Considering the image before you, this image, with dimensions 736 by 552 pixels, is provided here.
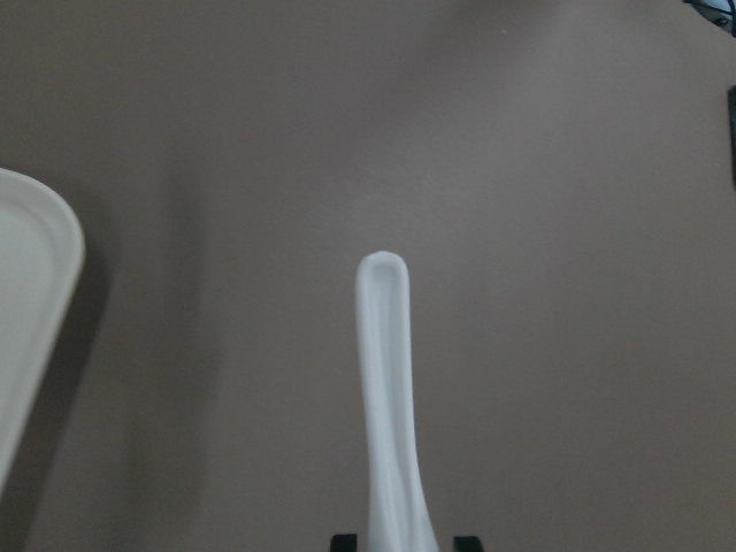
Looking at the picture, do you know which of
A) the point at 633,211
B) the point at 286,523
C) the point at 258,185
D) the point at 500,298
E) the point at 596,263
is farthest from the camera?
the point at 633,211

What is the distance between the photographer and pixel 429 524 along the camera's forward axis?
271 mm

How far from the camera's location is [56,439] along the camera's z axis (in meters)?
0.209

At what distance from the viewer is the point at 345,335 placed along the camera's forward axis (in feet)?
0.906

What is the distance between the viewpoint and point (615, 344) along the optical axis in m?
0.367

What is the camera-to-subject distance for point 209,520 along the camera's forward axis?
0.227m

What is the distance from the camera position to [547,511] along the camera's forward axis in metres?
0.307

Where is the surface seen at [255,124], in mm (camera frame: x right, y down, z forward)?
(-59, -81, 282)

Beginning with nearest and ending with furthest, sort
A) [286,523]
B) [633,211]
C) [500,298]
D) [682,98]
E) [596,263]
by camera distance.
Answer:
1. [286,523]
2. [500,298]
3. [596,263]
4. [633,211]
5. [682,98]

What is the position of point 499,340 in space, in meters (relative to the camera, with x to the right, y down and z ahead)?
(0.079, 0.037, 0.321)

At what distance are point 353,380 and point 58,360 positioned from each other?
13.2 cm

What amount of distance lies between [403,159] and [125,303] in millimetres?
175

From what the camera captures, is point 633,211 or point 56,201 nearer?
point 56,201

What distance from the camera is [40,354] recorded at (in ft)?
0.696

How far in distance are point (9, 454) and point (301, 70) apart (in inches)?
9.16

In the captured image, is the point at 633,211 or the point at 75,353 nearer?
the point at 75,353

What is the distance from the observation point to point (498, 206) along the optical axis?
1.140ft

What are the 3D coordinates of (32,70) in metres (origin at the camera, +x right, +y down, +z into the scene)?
(-0.151, -0.094, 0.238)

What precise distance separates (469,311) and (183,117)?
188mm

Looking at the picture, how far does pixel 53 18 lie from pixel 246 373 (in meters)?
0.188

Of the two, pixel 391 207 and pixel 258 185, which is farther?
pixel 391 207

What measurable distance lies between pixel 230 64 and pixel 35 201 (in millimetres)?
122

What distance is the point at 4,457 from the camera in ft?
0.650
